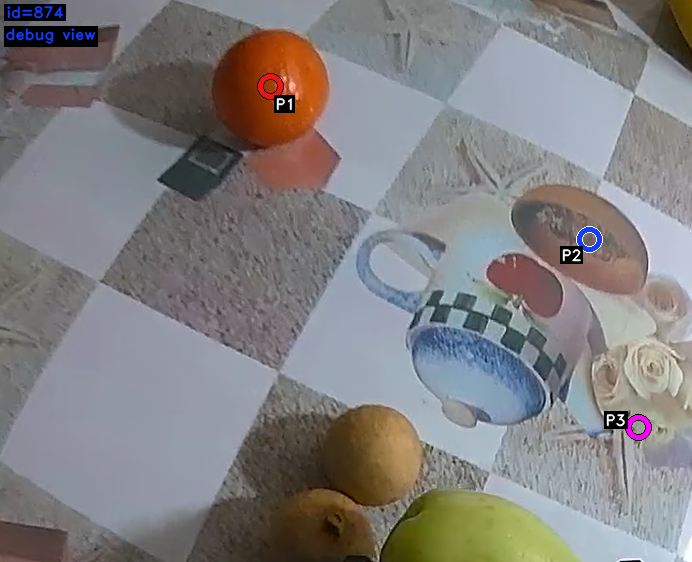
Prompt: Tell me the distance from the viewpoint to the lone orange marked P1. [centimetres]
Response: 18.2 cm

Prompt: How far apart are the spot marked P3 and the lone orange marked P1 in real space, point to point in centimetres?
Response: 15.9 cm

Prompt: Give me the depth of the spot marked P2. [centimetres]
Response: 19.9 cm

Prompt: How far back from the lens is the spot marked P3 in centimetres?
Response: 16.7 cm

